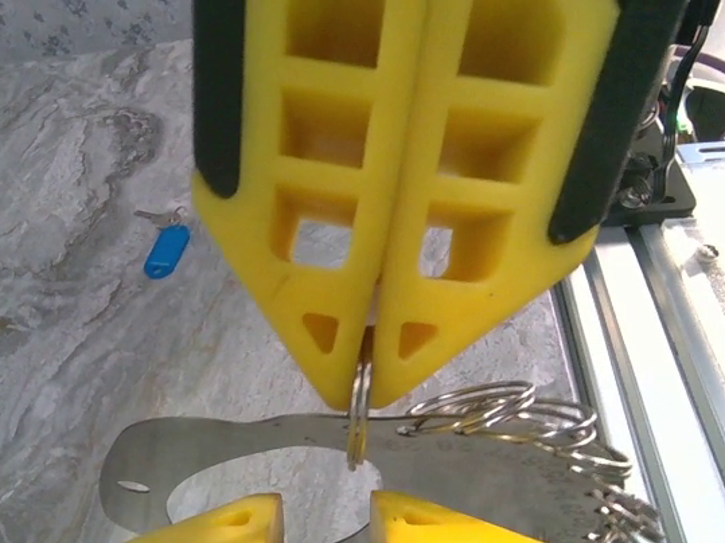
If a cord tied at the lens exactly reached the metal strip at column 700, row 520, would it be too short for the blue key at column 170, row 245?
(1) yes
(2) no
1
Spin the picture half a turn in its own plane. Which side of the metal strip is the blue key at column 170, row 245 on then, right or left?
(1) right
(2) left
1
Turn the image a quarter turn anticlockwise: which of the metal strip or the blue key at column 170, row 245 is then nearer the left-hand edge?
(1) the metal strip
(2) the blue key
2
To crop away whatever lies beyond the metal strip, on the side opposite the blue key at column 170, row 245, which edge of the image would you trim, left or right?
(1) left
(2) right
2
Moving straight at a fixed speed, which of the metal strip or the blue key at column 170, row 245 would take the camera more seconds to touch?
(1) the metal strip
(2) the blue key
2
